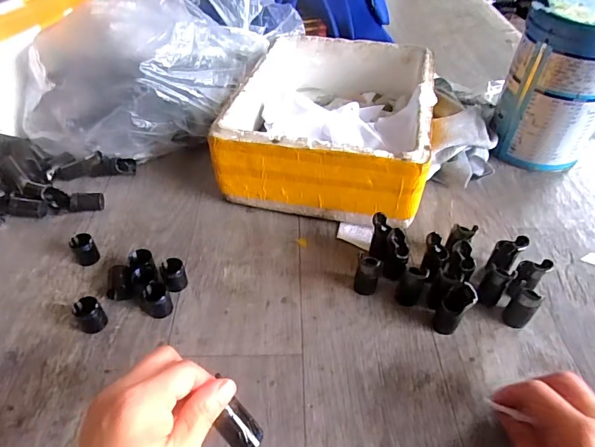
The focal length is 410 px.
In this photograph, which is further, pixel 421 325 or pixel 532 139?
pixel 532 139

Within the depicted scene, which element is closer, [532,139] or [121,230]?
[121,230]

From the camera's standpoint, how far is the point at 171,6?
50.9 centimetres

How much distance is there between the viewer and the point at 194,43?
517 millimetres

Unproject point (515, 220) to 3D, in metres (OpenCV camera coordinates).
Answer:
(0.257, -0.003, 0.490)

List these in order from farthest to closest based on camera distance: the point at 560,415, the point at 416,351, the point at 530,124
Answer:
the point at 530,124, the point at 416,351, the point at 560,415

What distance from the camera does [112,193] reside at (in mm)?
516

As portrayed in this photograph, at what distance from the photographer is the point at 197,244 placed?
460 millimetres

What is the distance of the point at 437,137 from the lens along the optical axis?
517mm

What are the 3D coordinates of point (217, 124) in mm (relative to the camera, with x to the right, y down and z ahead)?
(-86, -106, 445)

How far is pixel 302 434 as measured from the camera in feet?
1.06

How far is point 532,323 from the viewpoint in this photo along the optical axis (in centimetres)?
39.4

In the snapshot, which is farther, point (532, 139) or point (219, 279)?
point (532, 139)

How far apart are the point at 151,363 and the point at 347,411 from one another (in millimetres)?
164

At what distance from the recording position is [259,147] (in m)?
0.43

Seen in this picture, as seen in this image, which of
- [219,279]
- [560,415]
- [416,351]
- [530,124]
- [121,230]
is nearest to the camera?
[560,415]

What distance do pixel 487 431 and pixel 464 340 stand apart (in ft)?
0.26

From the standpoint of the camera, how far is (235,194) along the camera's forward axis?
490mm

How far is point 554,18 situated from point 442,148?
0.18 metres

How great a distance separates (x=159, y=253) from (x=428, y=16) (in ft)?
2.87

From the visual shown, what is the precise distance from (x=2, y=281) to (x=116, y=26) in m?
0.31

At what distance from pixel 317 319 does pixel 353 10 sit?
21.56 inches

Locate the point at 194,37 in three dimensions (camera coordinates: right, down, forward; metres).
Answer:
(-0.128, -0.231, 0.514)
